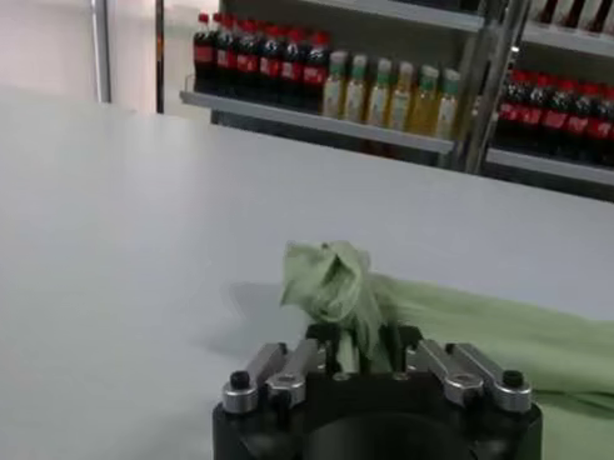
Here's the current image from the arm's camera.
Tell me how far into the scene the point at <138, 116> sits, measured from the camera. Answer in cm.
63.6 cm.
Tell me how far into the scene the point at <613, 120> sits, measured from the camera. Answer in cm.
117.9 cm.
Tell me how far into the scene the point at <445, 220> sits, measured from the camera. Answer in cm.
43.1 cm.
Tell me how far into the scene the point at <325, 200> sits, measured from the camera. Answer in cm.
43.4 cm.
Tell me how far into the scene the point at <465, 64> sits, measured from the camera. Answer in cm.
146.0 cm.
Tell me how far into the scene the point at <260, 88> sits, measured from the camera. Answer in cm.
133.6 cm.
